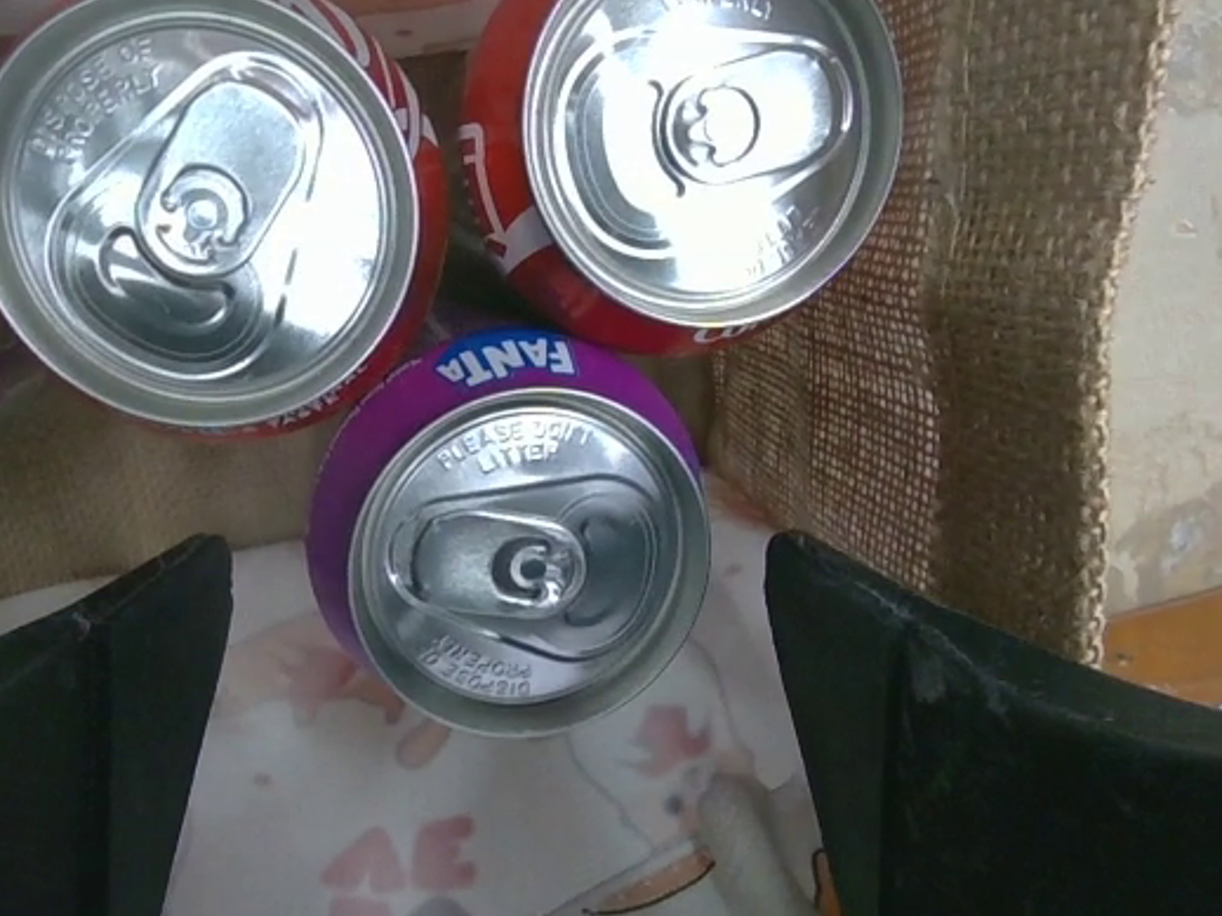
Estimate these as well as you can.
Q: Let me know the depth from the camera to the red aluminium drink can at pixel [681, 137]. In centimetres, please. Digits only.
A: 12.3
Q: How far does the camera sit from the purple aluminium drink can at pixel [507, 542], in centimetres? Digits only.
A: 13.3
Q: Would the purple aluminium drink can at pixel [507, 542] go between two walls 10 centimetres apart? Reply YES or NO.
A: YES.
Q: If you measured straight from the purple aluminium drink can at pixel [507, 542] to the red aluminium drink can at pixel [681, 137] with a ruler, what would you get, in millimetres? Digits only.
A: 61
